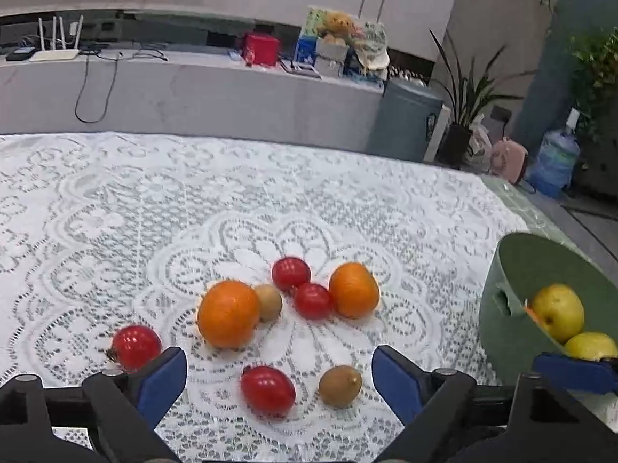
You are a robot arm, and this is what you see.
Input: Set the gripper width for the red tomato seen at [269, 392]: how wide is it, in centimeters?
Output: I'd estimate 3.2cm.
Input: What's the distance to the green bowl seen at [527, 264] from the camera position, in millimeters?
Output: Estimated at 348mm.
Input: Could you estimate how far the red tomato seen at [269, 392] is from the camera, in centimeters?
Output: Roughly 22.5cm from the viewpoint.
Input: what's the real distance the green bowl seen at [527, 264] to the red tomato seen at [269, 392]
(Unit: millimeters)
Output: It comes to 295mm.
